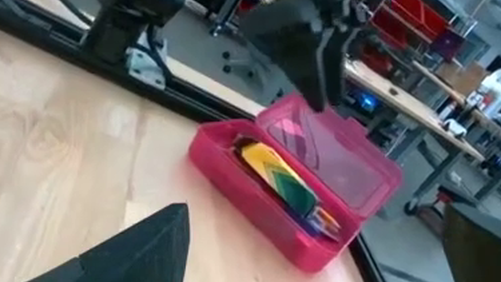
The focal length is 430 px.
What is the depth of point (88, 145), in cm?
41.8
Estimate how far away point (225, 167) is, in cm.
48.2
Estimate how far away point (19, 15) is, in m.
0.48
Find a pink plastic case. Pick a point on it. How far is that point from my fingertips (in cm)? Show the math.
Where the fingertips would meet: pixel (315, 218), depth ≈ 10.9 cm
Pink plastic case: pixel (319, 142), depth ≈ 66.9 cm
Ahead = object depth - fingertip depth = 66.9 - 10.9 = 56.0 cm
Right of the fingertips ≈ 6.2 cm
Down from the fingertips ≈ -2.3 cm
Distance = sqrt(ahead^2 + right^2 + down^2) = sqrt(56.0^2 + 6.2^2 + (-2.3)^2) = 56.4 cm
